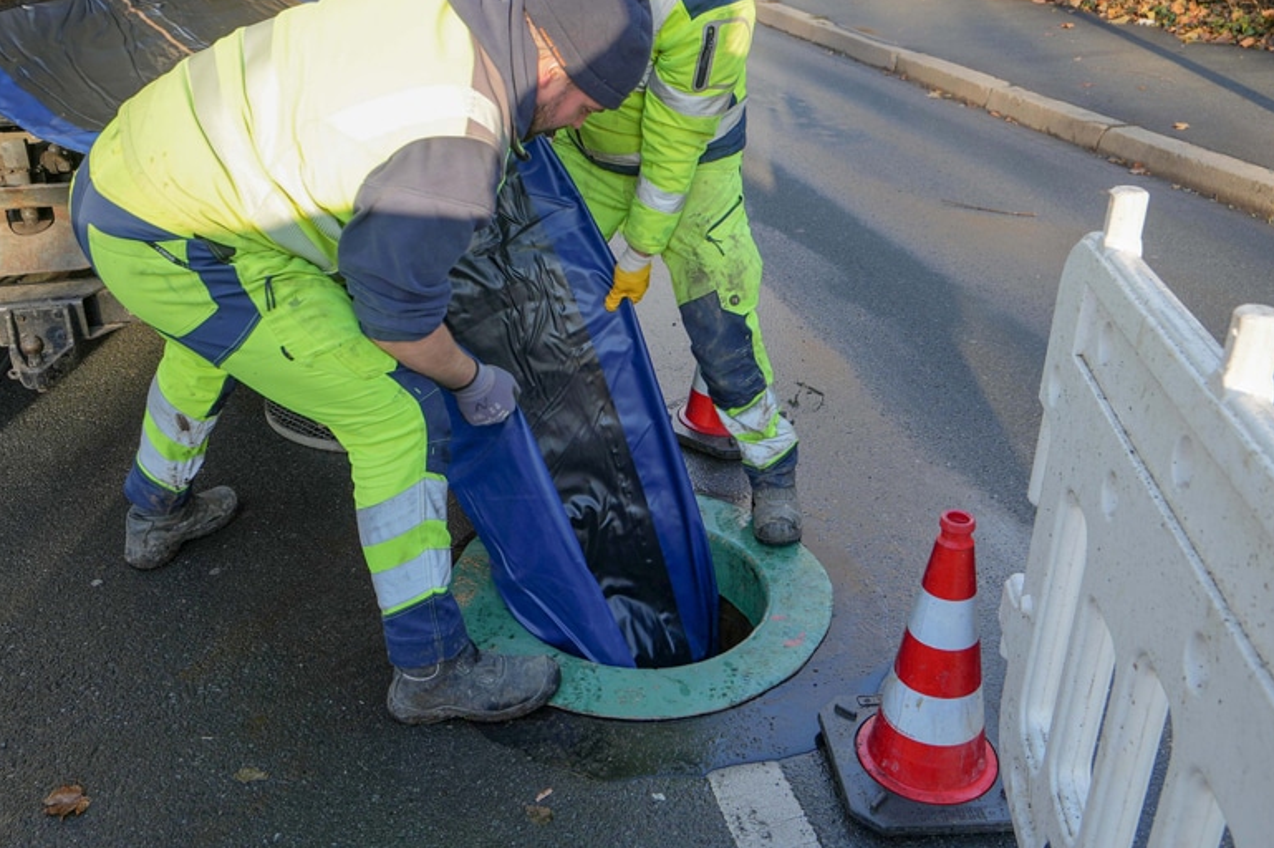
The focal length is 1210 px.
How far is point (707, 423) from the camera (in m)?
3.840
